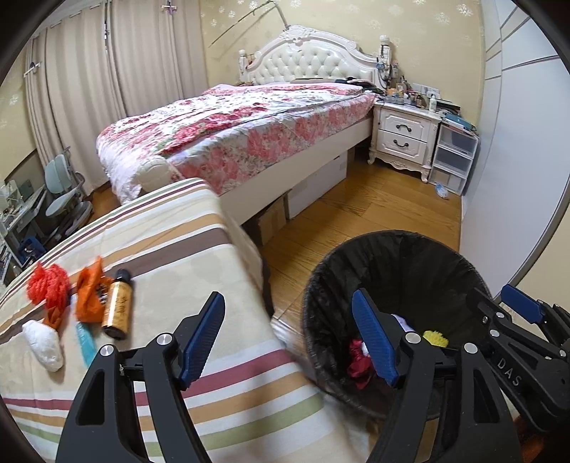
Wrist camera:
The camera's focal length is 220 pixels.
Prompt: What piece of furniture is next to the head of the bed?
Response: A white nightstand with drawers is next to the head of the bed.

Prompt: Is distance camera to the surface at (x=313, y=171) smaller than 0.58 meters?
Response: no

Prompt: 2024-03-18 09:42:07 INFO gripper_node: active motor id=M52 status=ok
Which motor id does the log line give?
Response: M52

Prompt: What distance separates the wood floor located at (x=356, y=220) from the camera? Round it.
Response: 1.20 meters

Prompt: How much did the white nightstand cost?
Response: The photo can't show that.

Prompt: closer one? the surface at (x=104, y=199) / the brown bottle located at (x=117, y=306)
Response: the brown bottle located at (x=117, y=306)

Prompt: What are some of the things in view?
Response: A bed, nightstand, curtains, striped surface, small bottle, black basket and gripper fingers.

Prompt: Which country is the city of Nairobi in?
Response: Kenya

